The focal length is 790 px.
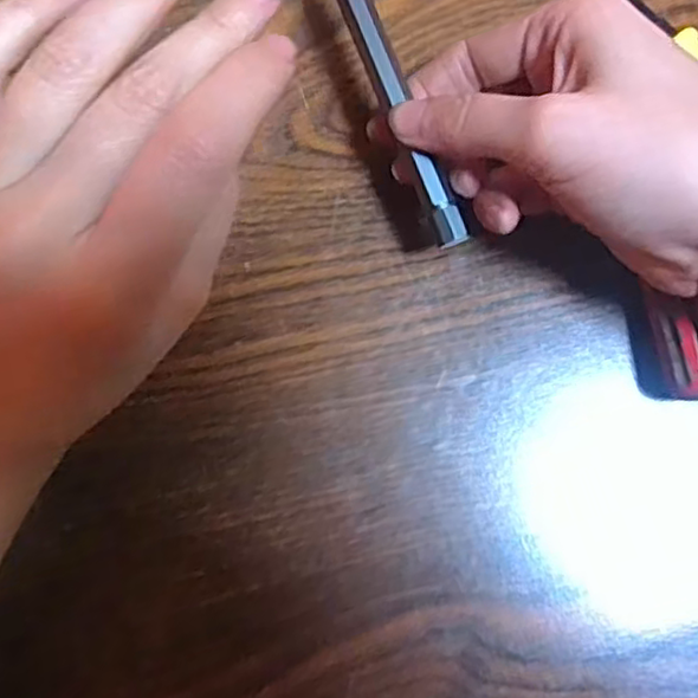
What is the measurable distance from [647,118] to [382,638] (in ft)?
0.53

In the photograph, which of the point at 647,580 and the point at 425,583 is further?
the point at 647,580

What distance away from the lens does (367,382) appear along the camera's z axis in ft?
0.83

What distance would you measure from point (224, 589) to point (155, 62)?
0.517 ft

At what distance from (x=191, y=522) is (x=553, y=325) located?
0.13 metres

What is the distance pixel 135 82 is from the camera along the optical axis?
6.20 inches

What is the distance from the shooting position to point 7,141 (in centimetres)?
15.8

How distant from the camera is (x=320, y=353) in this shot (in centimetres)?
25.2

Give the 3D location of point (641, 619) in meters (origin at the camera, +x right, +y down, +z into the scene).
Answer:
(0.334, 0.302, 0.955)

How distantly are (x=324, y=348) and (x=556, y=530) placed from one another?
81.1cm

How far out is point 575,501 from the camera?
97.6cm

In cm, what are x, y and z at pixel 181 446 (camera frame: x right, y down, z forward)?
(-5.2, 2.9, 25.2)

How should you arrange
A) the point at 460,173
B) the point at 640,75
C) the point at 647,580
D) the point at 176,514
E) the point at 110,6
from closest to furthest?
1. the point at 110,6
2. the point at 640,75
3. the point at 460,173
4. the point at 176,514
5. the point at 647,580

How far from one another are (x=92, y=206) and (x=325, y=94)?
130 millimetres

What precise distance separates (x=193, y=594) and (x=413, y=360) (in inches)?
3.77

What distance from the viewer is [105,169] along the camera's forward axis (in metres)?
0.15

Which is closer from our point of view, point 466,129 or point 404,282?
point 466,129

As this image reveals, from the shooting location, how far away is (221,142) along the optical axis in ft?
0.48

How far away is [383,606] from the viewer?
9.65 inches

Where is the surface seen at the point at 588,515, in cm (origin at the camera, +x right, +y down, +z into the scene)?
(28.2, 19.0, 96.8)

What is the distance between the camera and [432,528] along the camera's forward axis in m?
0.25

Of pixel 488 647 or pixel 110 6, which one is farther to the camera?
pixel 488 647

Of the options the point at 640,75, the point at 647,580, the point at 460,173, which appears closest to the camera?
the point at 640,75
